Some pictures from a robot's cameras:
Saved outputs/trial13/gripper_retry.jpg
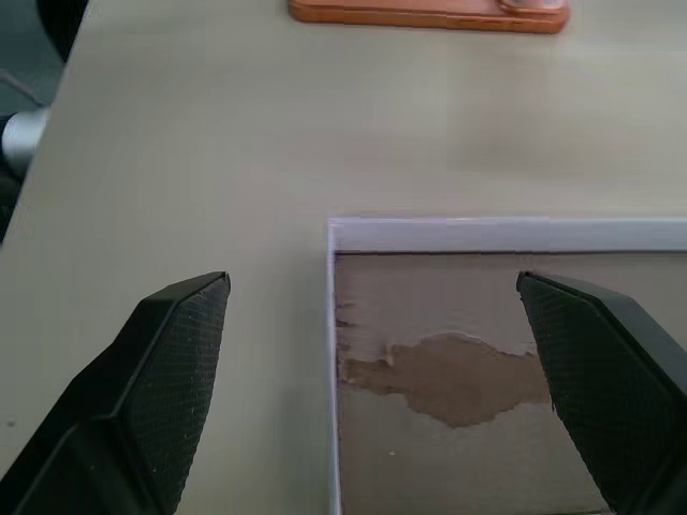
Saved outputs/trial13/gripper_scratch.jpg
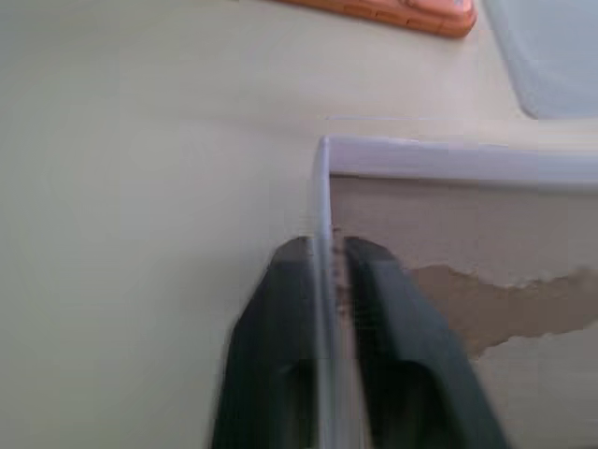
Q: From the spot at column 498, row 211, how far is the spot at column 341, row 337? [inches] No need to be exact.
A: 3 inches.
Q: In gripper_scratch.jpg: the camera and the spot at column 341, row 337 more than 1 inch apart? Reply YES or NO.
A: YES.
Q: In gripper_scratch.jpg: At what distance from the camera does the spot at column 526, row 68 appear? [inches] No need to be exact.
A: 8 inches.
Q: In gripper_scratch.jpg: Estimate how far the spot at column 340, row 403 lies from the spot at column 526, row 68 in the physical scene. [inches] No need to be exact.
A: 8 inches.
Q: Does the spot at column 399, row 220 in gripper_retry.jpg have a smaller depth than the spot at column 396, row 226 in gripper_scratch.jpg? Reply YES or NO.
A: NO.
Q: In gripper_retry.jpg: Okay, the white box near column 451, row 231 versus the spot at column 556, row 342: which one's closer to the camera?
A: The spot at column 556, row 342.
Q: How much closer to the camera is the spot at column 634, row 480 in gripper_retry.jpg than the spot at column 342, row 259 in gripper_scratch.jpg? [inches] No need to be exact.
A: 1 inch.
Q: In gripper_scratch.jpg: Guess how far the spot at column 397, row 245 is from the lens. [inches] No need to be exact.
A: 5 inches.
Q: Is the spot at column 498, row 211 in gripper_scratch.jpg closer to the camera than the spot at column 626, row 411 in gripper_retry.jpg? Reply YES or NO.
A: NO.
